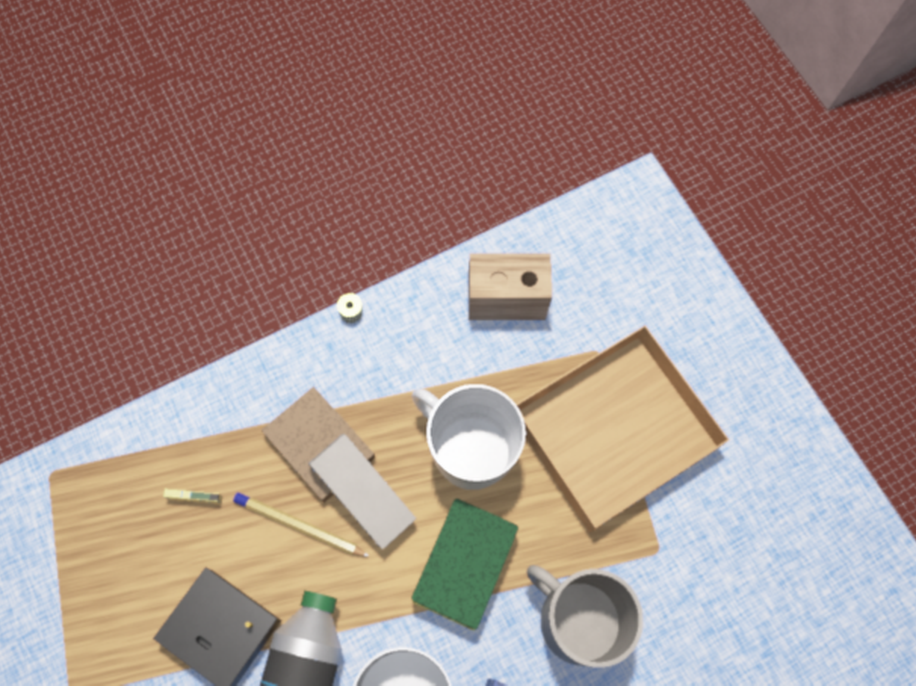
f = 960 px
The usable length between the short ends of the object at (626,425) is 14.8 centimetres.
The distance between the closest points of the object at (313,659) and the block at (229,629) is 0.5 centimetres.
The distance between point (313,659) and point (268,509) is 14.8 centimetres.
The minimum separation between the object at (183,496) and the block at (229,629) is 5.9 centimetres.
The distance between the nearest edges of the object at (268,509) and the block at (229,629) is 6.1 centimetres.
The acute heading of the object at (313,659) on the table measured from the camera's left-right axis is 77 degrees.
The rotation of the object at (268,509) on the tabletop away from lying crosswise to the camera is 23 degrees.
